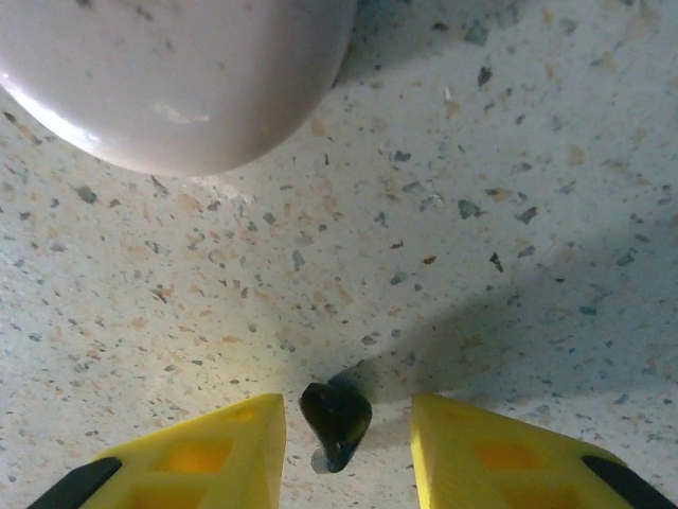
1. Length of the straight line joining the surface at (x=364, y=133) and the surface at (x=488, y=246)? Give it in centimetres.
3.0 centimetres.
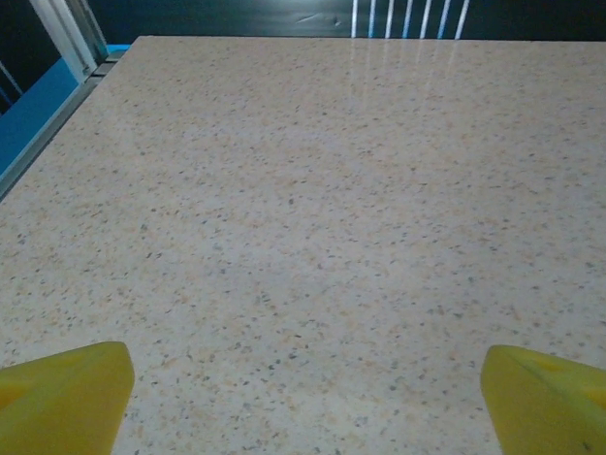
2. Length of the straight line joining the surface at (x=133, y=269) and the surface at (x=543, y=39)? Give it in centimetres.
45.6 centimetres.
